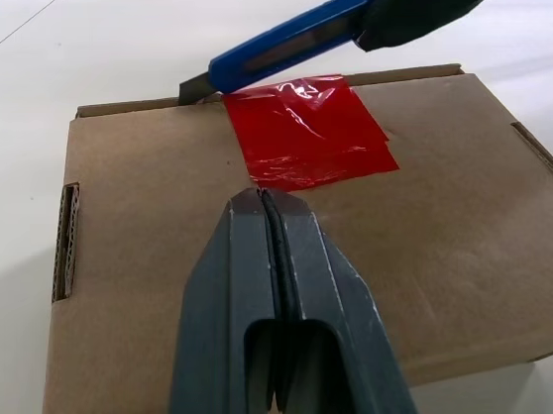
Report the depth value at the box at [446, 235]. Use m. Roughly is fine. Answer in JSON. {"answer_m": 0.10}
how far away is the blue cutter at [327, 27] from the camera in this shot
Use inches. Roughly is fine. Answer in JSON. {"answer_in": 5}
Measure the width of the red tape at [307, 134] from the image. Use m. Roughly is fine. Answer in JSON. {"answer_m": 0.05}
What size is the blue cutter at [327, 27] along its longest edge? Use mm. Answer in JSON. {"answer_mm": 65}
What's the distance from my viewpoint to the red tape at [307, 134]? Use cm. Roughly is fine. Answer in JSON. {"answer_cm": 13}
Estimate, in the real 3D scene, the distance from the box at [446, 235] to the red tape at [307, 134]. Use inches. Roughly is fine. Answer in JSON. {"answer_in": 2}
